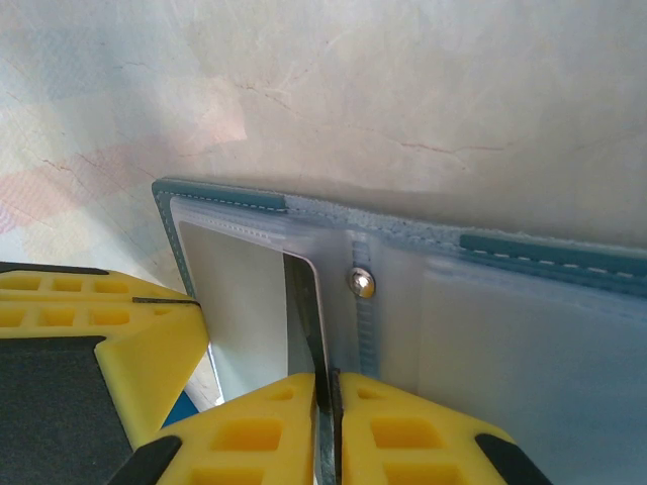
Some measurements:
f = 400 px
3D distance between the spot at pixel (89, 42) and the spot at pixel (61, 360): 0.091 m.
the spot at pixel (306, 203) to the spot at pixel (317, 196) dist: 0.004 m.
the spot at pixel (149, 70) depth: 0.105 m.
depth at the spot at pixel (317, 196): 0.088 m.
